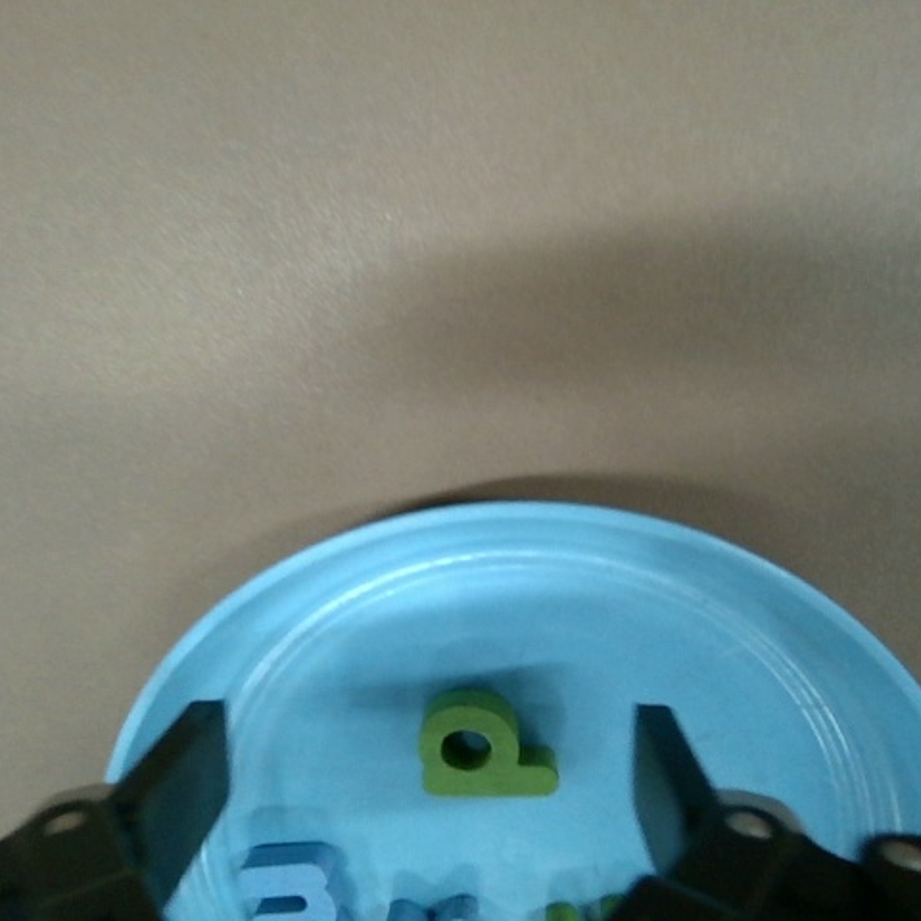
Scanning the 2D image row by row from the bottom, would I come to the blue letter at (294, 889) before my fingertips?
Yes.
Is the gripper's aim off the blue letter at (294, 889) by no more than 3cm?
no
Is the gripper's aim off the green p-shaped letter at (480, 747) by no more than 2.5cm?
yes
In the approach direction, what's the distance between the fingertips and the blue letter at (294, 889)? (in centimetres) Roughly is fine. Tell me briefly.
The approach depth from the fingertips to the blue letter at (294, 889) is about 2cm.
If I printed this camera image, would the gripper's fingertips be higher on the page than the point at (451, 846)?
Yes.
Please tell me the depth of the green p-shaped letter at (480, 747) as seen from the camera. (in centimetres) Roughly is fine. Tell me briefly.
The range from the camera to the green p-shaped letter at (480, 747) is 18cm.
